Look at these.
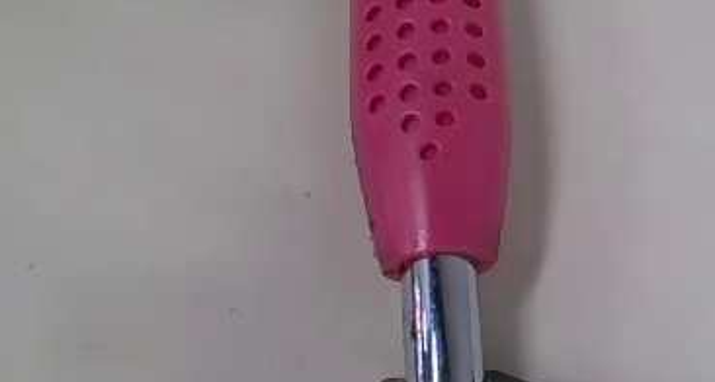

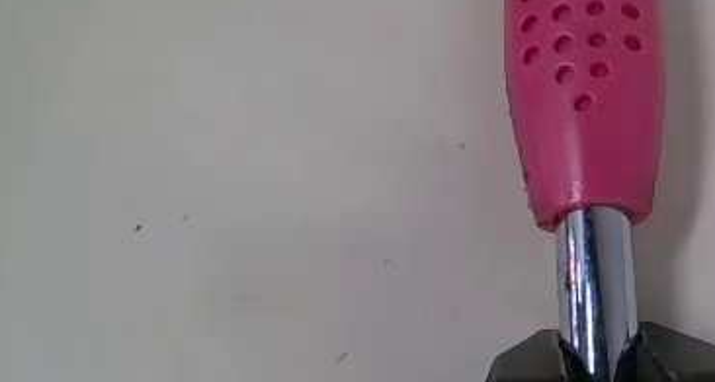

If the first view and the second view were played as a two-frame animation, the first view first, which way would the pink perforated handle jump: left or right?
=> Right.
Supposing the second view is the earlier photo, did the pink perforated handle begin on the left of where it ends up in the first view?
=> No.
